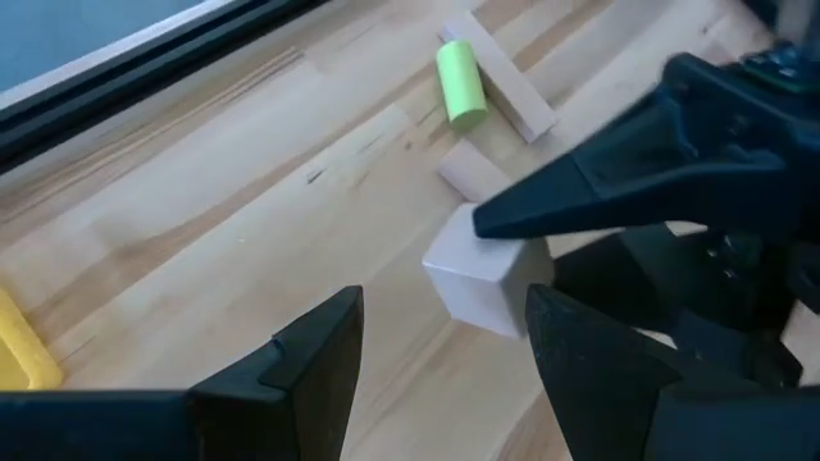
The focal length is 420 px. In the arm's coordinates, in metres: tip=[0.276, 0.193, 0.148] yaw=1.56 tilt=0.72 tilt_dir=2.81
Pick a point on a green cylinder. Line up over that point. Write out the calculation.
Green cylinder: at (458, 83)
Where the gripper would land: (362, 346)
Error right in the image: about 0.060 m
Error up in the image: about 0.185 m
Image right, in the arm's axes = (cos(yaw), sin(yaw)) = (cos(1.56), sin(1.56)) = (0.011, 1.000)
Image up, in the arm's axes = (-sin(yaw), cos(yaw)) = (-1.000, 0.011)
Move = error right * image right + error up * image up = 0.060 * (0.011, 1.000) + 0.185 * (-1.000, 0.011) = (-0.184, 0.062) m
Goal = tip + move = (0.276, 0.193) + (-0.184, 0.062) = (0.092, 0.255) m
Distance to move = sqrt((-0.184)^2 + 0.062^2) = 0.194 m
Lined up to begin with (within 0.02 m)? 0.194 >= 0.02, so no
